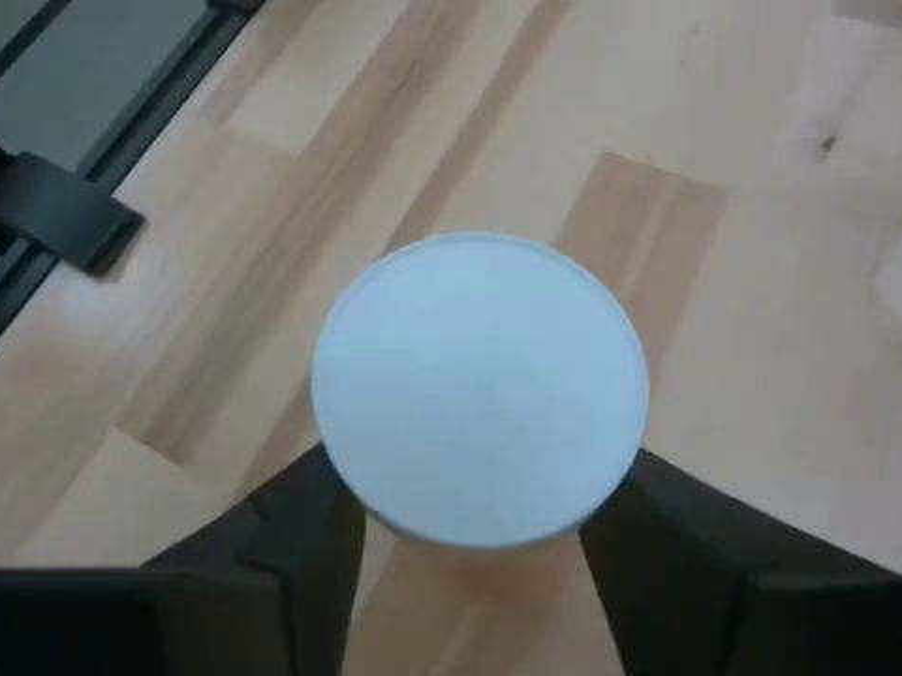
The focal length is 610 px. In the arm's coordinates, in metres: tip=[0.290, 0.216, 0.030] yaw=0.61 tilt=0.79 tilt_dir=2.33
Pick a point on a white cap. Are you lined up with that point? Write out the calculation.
White cap: pixel (482, 367)
Going straight down, the gripper lands at: (470, 444)
Error right in the image ≈ 0.003 m
Error up in the image ≈ 0.001 m
Image right, in the arm's axes = (cos(yaw), sin(yaw)) = (cos(0.61), sin(0.61)) = (0.820, 0.573)
Image up, in the arm's axes = (-sin(yaw), cos(yaw)) = (-0.573, 0.820)
Move = error right * image right + error up * image up = 0.003 * (0.820, 0.573) + 0.001 * (-0.573, 0.820) = (0.002, 0.003) m
Target = tip + move = (0.290, 0.216) + (0.002, 0.003) = (0.292, 0.219) m
Distance to move = sqrt(0.002^2 + 0.003^2) = 0.004 m
Lined up (within 0.02 m)? 0.004 < 0.02, so yes
